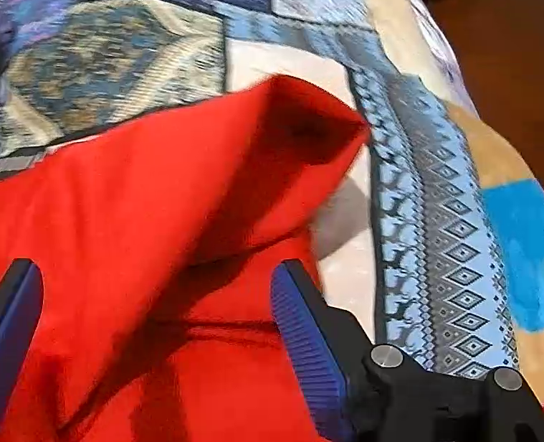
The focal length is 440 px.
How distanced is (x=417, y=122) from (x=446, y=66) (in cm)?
34.5

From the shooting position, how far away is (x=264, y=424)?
6.78 inches

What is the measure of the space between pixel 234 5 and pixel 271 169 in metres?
0.308

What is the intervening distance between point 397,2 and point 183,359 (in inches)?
20.74

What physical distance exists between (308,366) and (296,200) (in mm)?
124

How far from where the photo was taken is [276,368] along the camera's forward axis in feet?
0.623

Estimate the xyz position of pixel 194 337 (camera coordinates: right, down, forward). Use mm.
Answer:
(-33, 54, 196)

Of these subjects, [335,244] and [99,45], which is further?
[99,45]

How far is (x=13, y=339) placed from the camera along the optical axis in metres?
0.080

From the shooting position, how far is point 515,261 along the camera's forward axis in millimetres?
252

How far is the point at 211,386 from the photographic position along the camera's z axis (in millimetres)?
181

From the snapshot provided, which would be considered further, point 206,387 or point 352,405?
point 206,387

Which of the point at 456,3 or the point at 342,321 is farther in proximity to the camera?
the point at 456,3

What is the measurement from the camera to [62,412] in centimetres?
15.9

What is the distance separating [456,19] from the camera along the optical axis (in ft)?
3.898

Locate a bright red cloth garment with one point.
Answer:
[137, 257]

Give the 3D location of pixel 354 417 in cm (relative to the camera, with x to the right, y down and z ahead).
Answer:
(1.7, 3.6, 7.5)

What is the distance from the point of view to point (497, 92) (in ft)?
3.437
